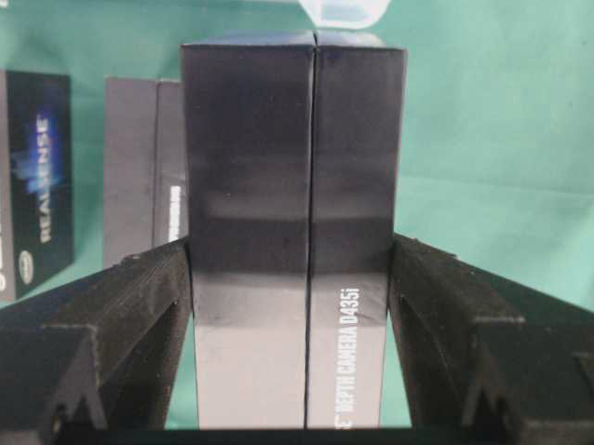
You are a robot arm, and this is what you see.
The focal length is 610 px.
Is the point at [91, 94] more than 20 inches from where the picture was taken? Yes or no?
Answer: no
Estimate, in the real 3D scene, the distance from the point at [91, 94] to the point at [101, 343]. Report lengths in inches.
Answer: 14.7 inches
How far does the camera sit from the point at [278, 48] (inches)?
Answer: 5.0 inches
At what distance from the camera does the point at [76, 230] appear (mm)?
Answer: 462 millimeters
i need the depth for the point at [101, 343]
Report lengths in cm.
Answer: 10.2 centimeters
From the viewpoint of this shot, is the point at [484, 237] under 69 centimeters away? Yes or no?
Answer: yes
